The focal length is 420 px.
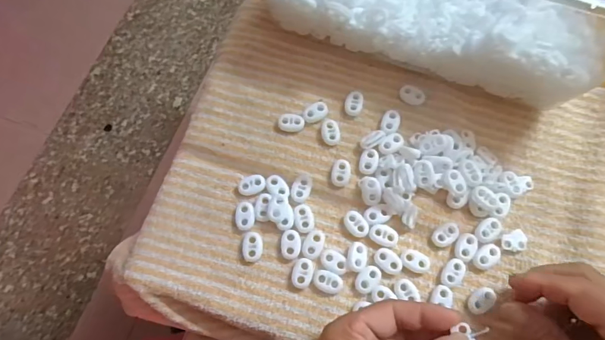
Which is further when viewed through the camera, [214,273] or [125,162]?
[125,162]

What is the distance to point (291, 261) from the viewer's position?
1.061ft

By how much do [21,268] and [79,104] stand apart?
1.163 ft

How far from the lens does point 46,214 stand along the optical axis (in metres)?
0.837

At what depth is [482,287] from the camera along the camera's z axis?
318mm

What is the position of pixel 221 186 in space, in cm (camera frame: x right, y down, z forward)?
(-6.6, 1.3, 34.5)

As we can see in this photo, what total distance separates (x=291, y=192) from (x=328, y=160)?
1.72 inches

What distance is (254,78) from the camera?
14.90 inches

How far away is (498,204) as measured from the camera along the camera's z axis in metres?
0.330

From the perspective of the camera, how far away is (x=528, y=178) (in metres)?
0.346

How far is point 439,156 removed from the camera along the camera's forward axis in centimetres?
34.3

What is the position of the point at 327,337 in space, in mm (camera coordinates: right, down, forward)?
(16, 108, 273)

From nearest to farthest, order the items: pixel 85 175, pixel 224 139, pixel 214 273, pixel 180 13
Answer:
pixel 214 273 < pixel 224 139 < pixel 85 175 < pixel 180 13

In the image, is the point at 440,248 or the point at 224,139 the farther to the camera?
the point at 224,139

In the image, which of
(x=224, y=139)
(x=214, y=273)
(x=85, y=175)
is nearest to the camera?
(x=214, y=273)

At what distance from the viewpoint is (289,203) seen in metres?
0.333

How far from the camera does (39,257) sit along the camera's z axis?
0.814 m

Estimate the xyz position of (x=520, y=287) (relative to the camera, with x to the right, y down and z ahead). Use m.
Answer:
(0.147, 0.079, 0.285)

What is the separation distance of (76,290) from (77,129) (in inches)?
13.27

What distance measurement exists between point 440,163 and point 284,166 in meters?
0.126

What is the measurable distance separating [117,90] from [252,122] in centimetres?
70.9

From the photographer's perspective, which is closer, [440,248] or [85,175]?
[440,248]

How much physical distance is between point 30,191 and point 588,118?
93.4 centimetres
